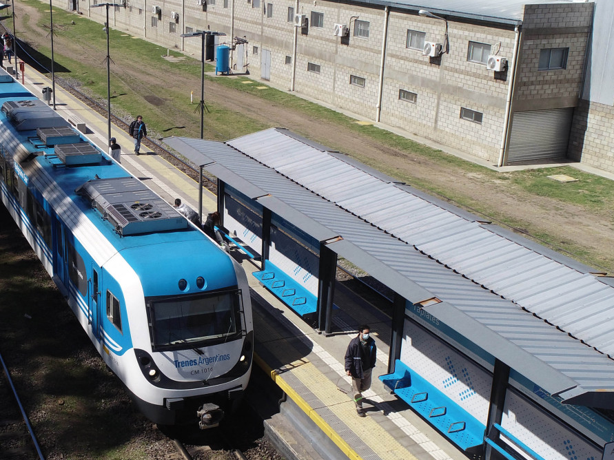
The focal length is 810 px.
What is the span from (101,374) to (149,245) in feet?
11.8

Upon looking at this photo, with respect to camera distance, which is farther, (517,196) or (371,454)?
(517,196)

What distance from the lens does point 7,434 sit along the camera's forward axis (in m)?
14.0

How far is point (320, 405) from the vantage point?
1513 cm

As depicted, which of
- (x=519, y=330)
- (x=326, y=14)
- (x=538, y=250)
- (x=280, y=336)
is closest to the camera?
(x=519, y=330)

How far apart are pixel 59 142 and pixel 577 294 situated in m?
12.9

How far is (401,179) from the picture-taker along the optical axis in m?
30.2

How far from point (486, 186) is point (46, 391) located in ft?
64.2

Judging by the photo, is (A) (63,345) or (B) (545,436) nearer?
(B) (545,436)

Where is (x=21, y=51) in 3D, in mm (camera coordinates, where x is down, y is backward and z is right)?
(-12295, -53283, -19491)

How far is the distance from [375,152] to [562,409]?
22.8 m

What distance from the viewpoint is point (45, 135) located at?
66.5 feet

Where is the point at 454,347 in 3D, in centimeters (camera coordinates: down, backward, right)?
(194, -1394, 237)

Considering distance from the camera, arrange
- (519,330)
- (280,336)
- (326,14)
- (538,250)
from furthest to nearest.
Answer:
(326,14), (280,336), (538,250), (519,330)

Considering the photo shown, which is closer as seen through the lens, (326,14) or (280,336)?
(280,336)

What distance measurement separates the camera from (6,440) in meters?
13.8

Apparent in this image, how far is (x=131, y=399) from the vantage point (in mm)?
15423

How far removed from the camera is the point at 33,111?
23.0 meters

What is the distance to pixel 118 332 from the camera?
45.3 feet

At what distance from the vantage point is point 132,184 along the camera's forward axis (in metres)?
17.2

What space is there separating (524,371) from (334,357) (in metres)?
6.47

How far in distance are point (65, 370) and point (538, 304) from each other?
9.14 metres

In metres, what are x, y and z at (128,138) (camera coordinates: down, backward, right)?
(-4.02, -34.53, -7.75)
